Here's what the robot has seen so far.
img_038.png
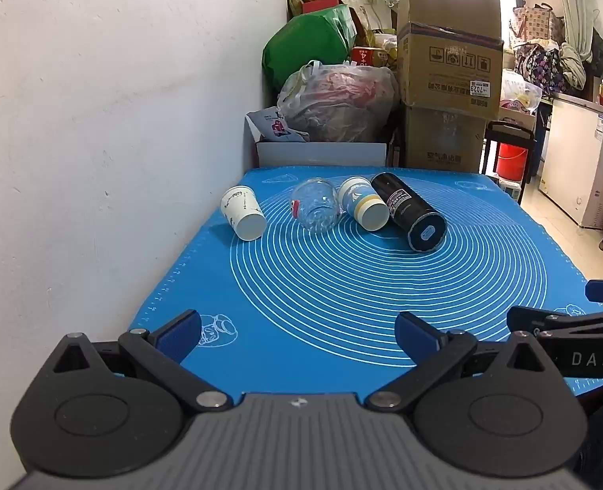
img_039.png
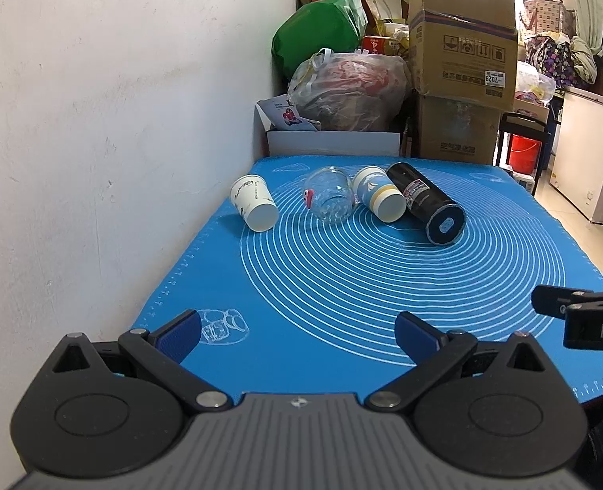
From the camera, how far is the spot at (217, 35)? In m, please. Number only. 0.469
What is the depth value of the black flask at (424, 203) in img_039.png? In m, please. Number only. 0.385
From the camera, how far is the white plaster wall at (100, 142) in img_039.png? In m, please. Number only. 0.258
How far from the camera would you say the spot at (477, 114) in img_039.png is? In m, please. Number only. 0.652
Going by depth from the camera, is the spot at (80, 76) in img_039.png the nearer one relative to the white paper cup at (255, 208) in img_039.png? Yes.
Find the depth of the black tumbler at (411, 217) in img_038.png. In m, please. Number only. 0.396
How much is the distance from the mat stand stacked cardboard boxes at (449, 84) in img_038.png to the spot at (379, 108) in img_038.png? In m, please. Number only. 0.242
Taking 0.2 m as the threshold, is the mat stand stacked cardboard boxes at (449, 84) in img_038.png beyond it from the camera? Yes.
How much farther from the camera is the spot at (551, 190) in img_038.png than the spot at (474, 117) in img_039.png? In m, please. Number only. 0.959
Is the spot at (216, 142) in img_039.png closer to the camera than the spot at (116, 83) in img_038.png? No.
